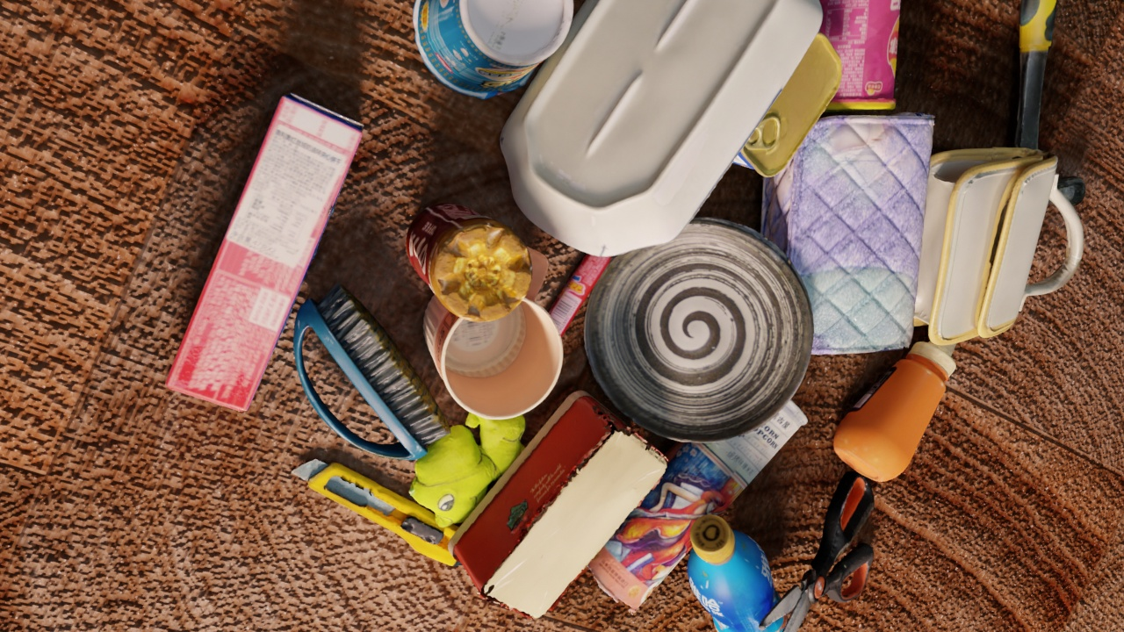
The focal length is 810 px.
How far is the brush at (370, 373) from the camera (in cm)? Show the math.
Edges: (303, 303), (417, 459)
Physical size parallel to the image plane ≈ 13.9 cm
Apparent size = sqrt((417 - 303)^2 + (459 - 303)^2) = 193 px
Distance = focal length * physical size / apparent size = 810 * 13.9 / 193 = 58.3 cm
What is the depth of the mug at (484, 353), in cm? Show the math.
Edges: (528, 248), (528, 412)
Physical size parallel to the image plane ≈ 11.6 cm
Apparent size = 412 - 248 = 164 px
Distance = focal length * physical size / apparent size = 810 * 11.6 / 164 = 57.3 cm
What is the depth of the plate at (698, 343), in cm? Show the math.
Edges: (584, 330), (813, 330)
Physical size parallel to the image plane ≈ 18.3 cm
Apparent size = 813 - 584 = 229 px
Distance = focal length * physical size / apparent size = 810 * 18.3 / 229 = 64.7 cm
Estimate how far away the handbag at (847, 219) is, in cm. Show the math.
Edges: (847, 115), (847, 354)
Physical size parallel to the image plane ≈ 19.6 cm
Apparent size = 354 - 115 = 239 px
Distance = focal length * physical size / apparent size = 810 * 19.6 / 239 = 66.4 cm
